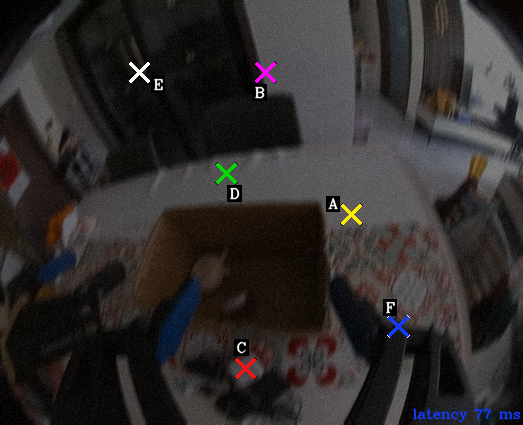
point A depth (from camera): 40 centimetres
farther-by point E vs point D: 46 centimetres
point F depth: 7 centimetres
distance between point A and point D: 36 centimetres
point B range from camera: 101 centimetres
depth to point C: 24 centimetres
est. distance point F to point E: 190 centimetres
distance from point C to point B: 140 centimetres
